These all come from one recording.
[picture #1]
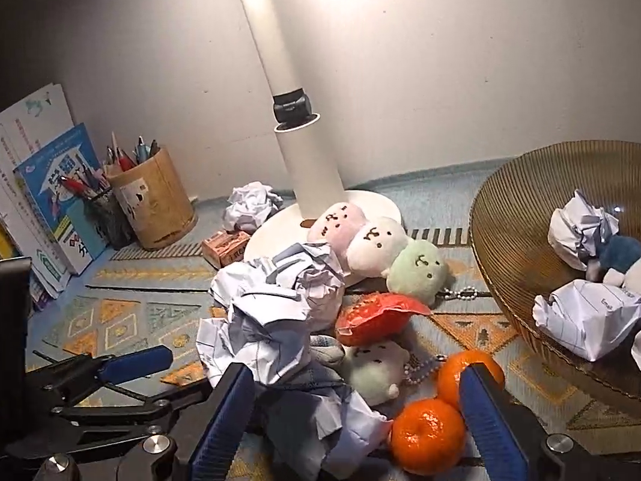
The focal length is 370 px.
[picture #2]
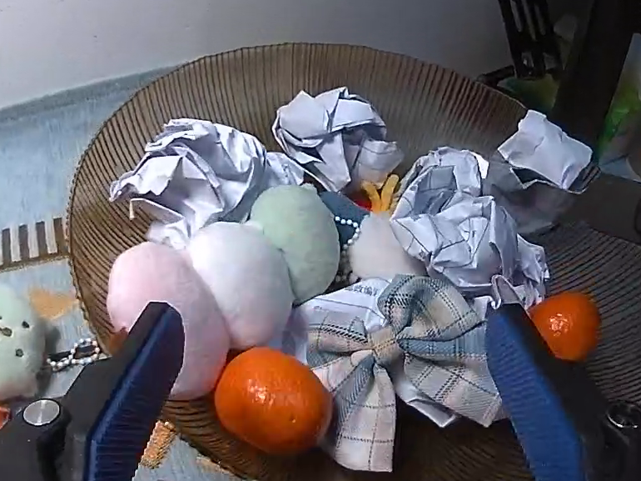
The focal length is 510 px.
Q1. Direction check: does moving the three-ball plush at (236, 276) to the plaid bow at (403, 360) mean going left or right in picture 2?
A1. Right

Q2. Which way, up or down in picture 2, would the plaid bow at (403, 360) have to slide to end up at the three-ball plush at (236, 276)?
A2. Up

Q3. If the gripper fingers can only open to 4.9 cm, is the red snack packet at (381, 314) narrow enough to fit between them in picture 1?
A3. Yes

